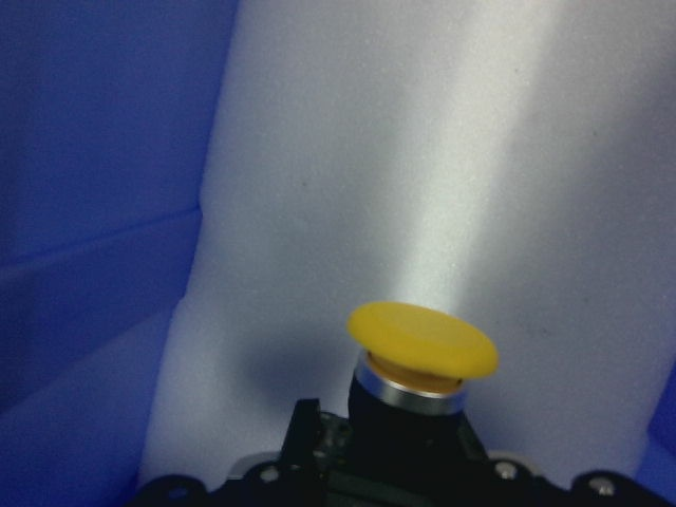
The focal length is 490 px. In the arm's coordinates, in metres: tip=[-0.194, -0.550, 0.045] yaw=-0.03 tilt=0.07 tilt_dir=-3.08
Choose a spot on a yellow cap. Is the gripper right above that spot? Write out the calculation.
Yellow cap: at (424, 340)
Spot straight below the gripper: (376, 402)
Offset right in the image ≈ 0.014 m
Offset up in the image ≈ 0.032 m
Image right, in the arm's axes = (cos(yaw), sin(yaw)) = (cos(-0.03), sin(-0.03)) = (1.000, -0.030)
Image up, in the arm's axes = (-sin(yaw), cos(yaw)) = (0.030, 1.000)
Move = offset right × image right + offset up × image up = 0.014 × (1.000, -0.030) + 0.032 × (0.030, 1.000) = (0.015, 0.032) m
Goal = tip + move = (-0.194, -0.550) + (0.015, 0.032) = (-0.179, -0.518) m
Distance to move = √(0.015² + 0.032²) = 0.035 m
Lined up (within 0.02 m)? 0.035 ≥ 0.02, so no
